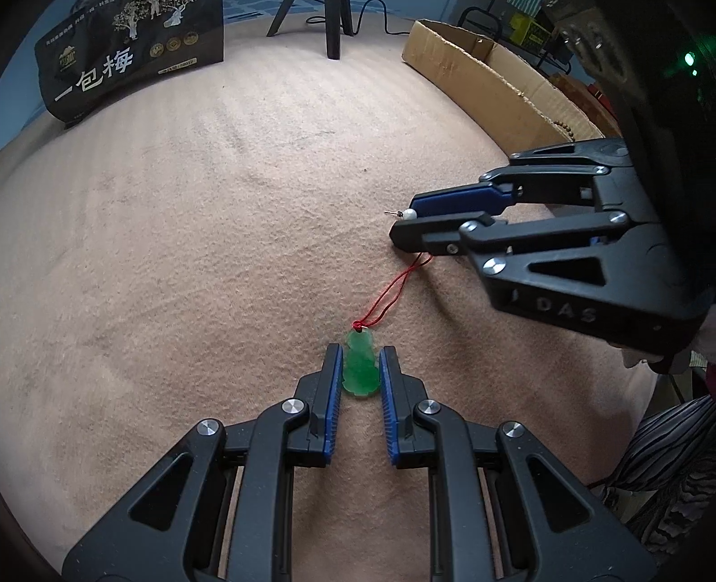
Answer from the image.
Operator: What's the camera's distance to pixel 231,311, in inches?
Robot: 4.7 inches
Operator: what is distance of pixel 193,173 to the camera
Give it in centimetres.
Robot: 14.2 centimetres
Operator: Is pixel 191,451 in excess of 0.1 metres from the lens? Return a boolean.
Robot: False
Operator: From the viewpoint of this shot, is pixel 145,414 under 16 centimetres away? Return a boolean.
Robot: True
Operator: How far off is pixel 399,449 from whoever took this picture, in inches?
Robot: 2.5 inches
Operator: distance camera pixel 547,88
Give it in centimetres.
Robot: 23.3 centimetres
